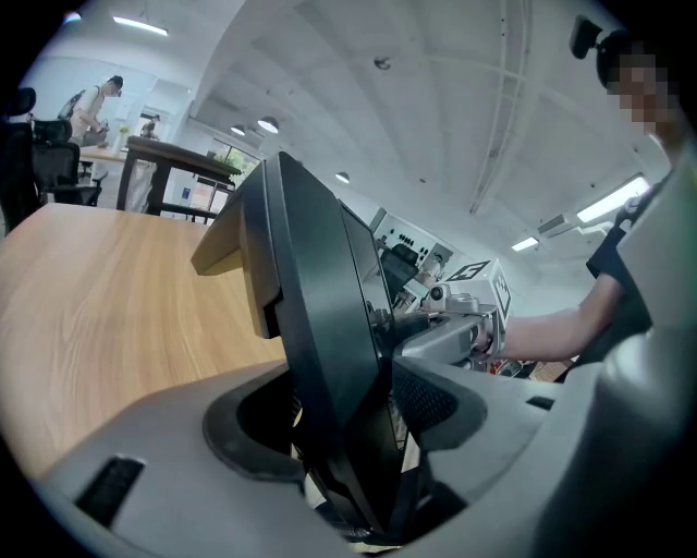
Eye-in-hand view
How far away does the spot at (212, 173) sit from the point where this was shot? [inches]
Approximately 19.8 in.
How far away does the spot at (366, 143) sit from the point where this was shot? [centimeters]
Approximately 383.2 cm.
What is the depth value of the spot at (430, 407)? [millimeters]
Approximately 67 mm.
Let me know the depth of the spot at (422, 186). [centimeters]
Approximately 463.7 cm.
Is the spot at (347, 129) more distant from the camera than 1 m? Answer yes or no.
Yes.
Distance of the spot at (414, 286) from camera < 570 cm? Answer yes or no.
Yes.
